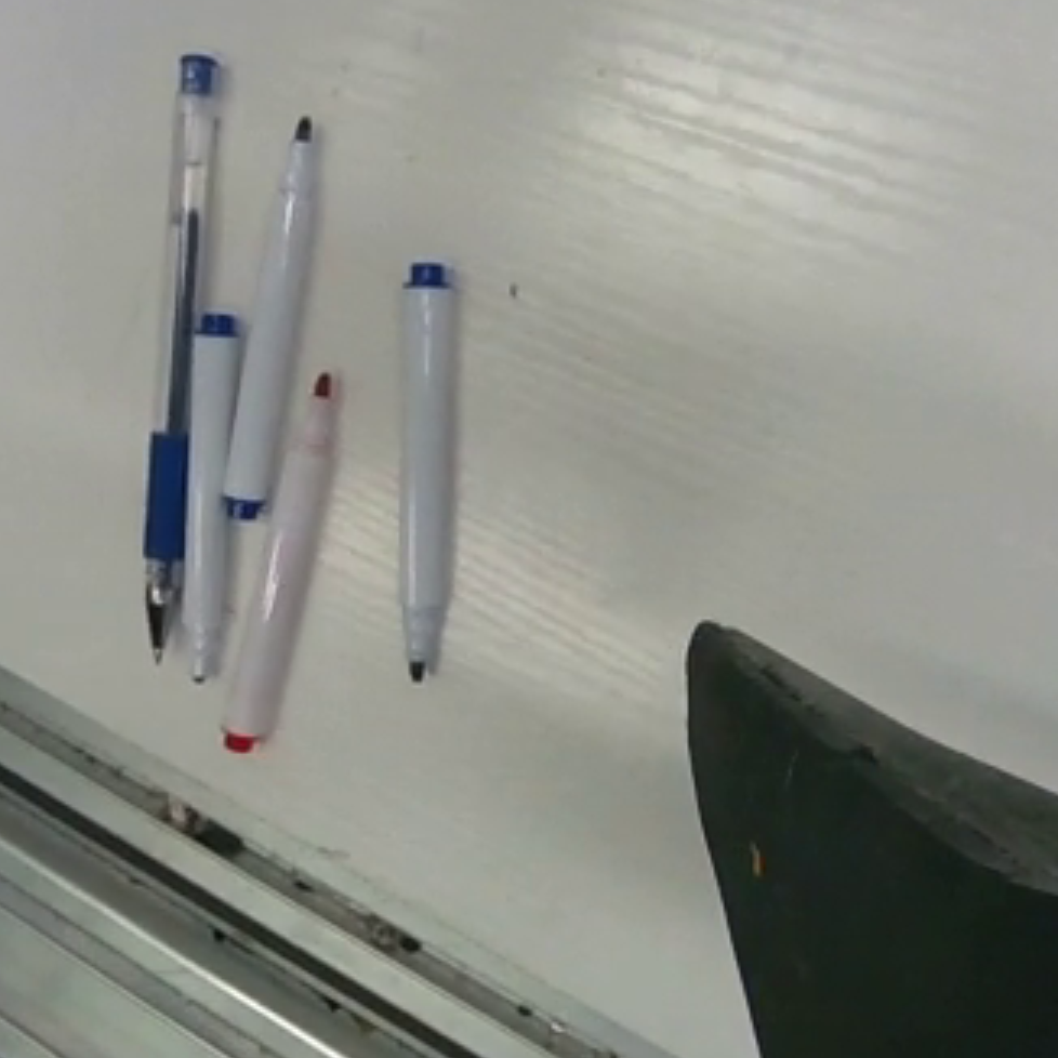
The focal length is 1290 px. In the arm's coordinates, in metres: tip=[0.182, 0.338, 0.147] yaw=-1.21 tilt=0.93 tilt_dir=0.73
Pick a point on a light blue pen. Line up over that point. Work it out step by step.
Light blue pen: pixel (196, 69)
Spot straight below the gripper: (598, 581)
Gap right in the picture ≈ -0.084 m
Gap up in the picture ≈ 0.111 m
Picture right, in the arm's axes = (cos(yaw), sin(yaw)) = (cos(-1.21), sin(-1.21)) = (0.353, -0.936)
Picture up, in the arm's axes = (-sin(yaw), cos(yaw)) = (0.936, 0.353)
Move = gap right · picture right + gap up · picture up = -0.084 · (0.353, -0.936) + 0.111 · (0.936, 0.353) = (0.074, 0.118) m
Target = tip + move = (0.182, 0.338) + (0.074, 0.118) = (0.256, 0.456) m
Length of the move = √(0.074² + 0.118²) = 0.139 m
Lined up already (within 0.02 m)? 0.139 ≥ 0.02, so no
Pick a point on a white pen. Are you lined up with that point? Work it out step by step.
White pen: pixel (303, 485)
Spot straight below the gripper: (598, 581)
Gap right in the picture ≈ -0.064 m
Gap up in the picture ≈ 0.020 m
Picture right, in the arm's axes = (cos(yaw), sin(yaw)) = (cos(-1.21), sin(-1.21)) = (0.353, -0.936)
Picture up, in the arm's axes = (-sin(yaw), cos(yaw)) = (0.936, 0.353)
Move = gap right · picture right + gap up · picture up = -0.064 · (0.353, -0.936) + 0.020 · (0.936, 0.353) = (-0.004, 0.067) m
Target = tip + move = (0.182, 0.338) + (-0.004, 0.067) = (0.178, 0.405) m
Length of the move = √((-0.004)² + 0.067²) = 0.067 m
Lined up (within 0.02 m)? 0.067 ≥ 0.02, so no
